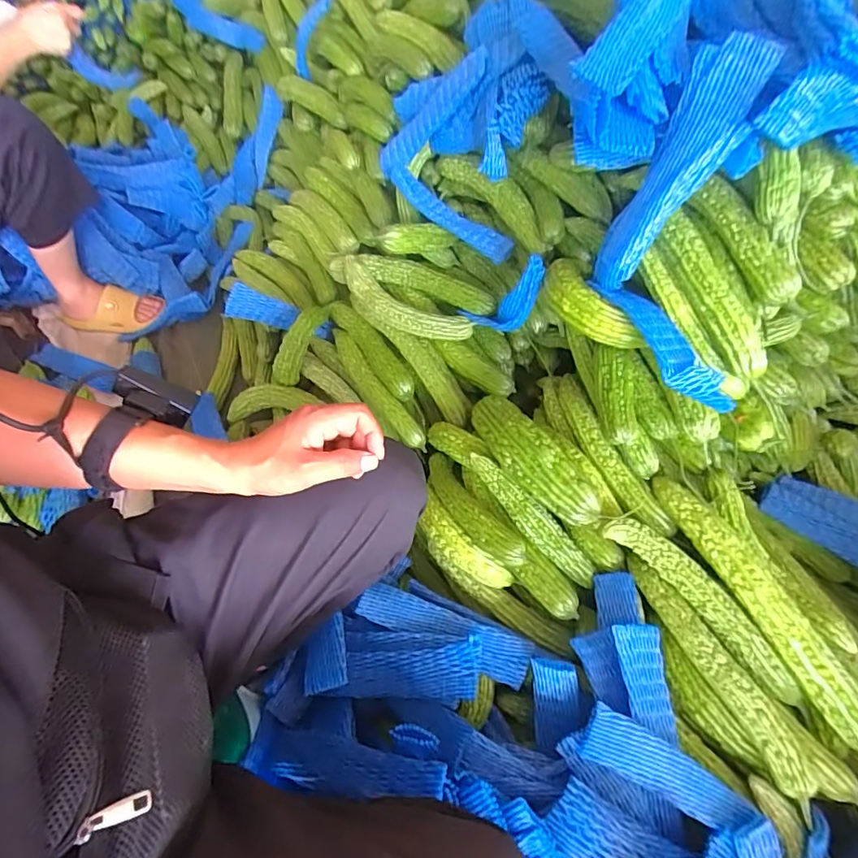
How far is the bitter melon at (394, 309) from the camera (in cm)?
83.5
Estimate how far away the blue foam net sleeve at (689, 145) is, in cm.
55.4
